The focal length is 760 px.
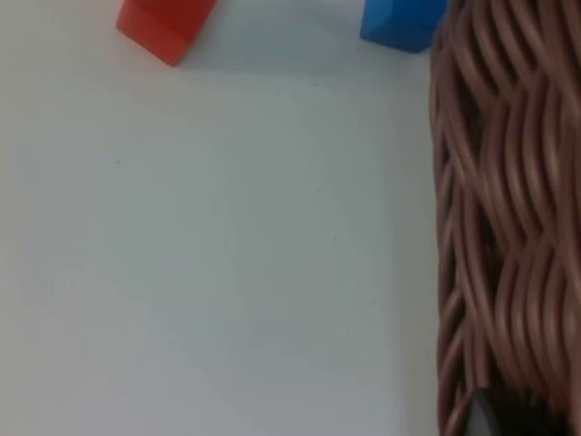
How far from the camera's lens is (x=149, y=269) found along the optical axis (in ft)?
0.99

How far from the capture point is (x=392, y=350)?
336 millimetres

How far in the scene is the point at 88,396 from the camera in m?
0.28

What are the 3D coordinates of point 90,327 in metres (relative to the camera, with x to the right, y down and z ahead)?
(-0.076, 0.042, 0.289)

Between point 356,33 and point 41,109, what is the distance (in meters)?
0.15

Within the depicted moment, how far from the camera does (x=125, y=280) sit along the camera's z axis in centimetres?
29.7

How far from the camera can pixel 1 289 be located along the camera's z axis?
27.9 cm

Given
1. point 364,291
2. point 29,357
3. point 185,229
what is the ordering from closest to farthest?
point 29,357
point 185,229
point 364,291

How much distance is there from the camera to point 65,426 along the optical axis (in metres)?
0.28

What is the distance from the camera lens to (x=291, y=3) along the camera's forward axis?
0.34 m

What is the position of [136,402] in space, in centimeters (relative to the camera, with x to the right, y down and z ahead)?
(-5.9, 7.1, 29.1)

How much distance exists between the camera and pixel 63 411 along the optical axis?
11.04 inches

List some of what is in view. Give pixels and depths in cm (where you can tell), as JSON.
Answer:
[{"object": "small blue cube", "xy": [406, 3], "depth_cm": 33.1}, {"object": "woven wall", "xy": [547, 231]}, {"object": "small red block", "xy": [169, 3], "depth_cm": 29.1}]

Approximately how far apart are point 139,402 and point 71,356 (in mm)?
31

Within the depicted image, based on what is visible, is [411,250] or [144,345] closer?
[144,345]

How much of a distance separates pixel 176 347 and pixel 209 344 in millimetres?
13

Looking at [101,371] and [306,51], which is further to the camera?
[306,51]

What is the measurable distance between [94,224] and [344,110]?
0.405ft
